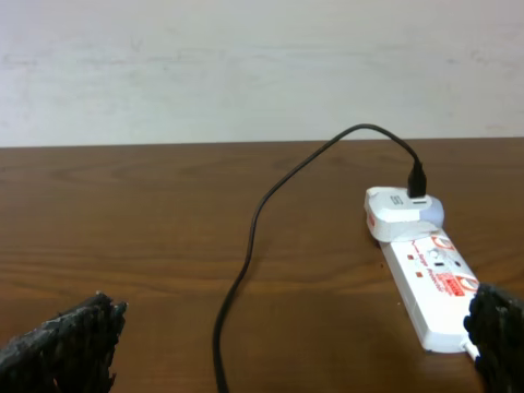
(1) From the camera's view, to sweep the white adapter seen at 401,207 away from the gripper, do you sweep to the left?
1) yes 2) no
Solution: 2
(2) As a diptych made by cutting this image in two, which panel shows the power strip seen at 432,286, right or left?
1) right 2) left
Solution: 1
